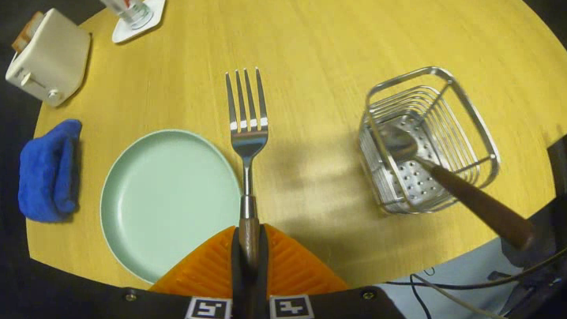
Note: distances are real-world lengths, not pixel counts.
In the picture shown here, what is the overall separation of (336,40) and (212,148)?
232mm

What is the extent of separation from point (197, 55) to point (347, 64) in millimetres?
230

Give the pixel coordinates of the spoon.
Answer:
(455, 185)

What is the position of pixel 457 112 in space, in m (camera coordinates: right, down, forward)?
(0.209, -0.052, 0.243)

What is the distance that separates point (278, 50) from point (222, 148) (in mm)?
172

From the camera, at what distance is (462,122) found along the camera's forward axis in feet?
0.787

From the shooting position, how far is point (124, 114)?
0.351m

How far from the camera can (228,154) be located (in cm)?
29.8

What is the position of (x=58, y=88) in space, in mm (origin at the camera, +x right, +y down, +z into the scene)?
(-451, -146, 342)

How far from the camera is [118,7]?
0.333 metres

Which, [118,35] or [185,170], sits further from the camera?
[118,35]

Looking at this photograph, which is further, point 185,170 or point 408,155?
point 185,170

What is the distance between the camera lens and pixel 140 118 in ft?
1.117

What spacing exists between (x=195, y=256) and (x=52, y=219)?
1.255 ft

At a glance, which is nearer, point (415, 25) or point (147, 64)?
point (415, 25)

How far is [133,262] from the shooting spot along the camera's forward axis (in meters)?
0.256

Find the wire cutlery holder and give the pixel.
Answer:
(429, 139)

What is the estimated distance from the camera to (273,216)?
26.7cm

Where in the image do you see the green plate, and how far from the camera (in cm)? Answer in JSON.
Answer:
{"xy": [167, 202], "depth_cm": 28.8}

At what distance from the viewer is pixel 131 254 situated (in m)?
0.264

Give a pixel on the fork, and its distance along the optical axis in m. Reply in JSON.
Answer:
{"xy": [247, 128], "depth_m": 0.162}
